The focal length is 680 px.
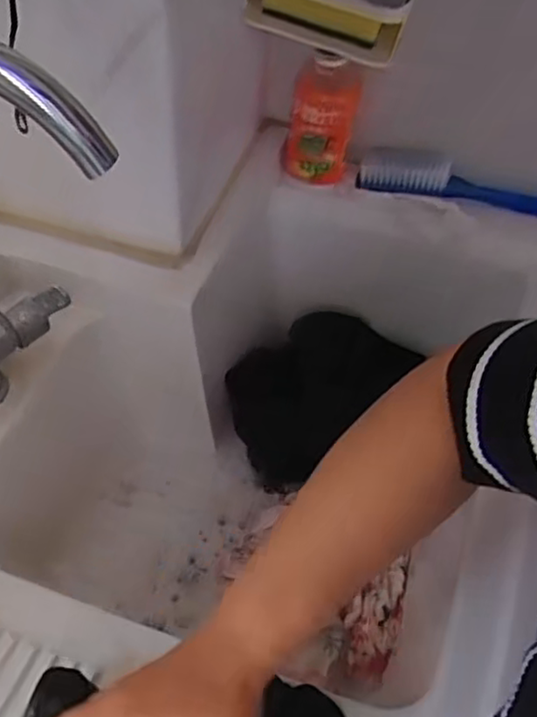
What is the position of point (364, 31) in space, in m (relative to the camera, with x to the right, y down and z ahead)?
(0.075, -0.258, 0.590)

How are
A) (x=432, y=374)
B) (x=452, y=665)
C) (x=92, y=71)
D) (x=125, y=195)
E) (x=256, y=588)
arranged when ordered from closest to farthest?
(x=256, y=588)
(x=432, y=374)
(x=452, y=665)
(x=92, y=71)
(x=125, y=195)

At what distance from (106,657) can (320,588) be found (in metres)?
0.192

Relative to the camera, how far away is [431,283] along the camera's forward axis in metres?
0.738

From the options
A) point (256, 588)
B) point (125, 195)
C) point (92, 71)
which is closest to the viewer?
point (256, 588)

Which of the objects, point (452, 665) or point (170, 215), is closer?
point (452, 665)

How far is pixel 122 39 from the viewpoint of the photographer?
58.5 cm

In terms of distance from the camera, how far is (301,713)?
1.386 feet

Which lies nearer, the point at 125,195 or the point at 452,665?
the point at 452,665

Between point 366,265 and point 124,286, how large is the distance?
10.09 inches

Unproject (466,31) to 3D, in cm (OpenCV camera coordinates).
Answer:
(17.1, -28.1, 65.1)

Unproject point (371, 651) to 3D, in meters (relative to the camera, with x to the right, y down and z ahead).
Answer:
(0.094, 0.268, 0.606)

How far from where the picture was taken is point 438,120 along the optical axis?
71.6cm

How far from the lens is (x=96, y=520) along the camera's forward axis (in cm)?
70.6

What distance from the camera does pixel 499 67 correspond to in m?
0.673

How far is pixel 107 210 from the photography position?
715 mm

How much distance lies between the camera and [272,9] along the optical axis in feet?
2.022

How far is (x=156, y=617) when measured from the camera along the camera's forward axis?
64.4 cm

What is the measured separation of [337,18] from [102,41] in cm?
19.0

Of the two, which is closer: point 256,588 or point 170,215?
point 256,588

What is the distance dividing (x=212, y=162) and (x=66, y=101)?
339mm

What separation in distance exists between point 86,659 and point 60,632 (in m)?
0.031

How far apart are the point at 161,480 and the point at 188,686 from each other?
406mm
